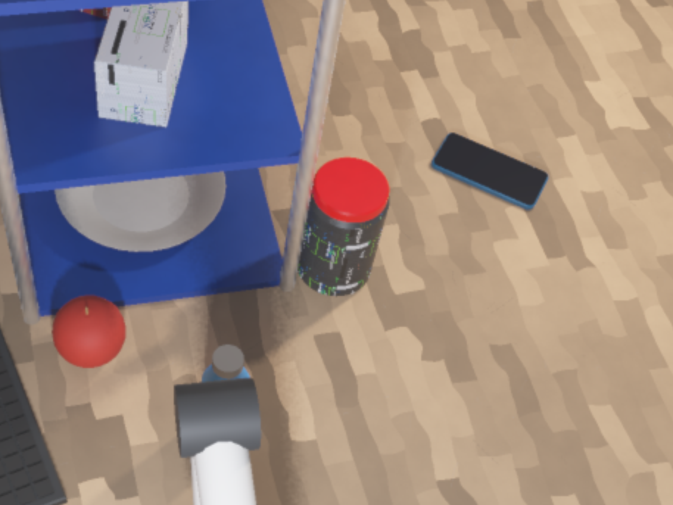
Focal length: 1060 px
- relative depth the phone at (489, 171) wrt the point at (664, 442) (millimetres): 191
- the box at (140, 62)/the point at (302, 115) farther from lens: point at (302, 115)
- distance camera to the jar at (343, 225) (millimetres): 1123
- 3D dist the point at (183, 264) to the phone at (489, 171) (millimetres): 418
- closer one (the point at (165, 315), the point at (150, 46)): point at (150, 46)
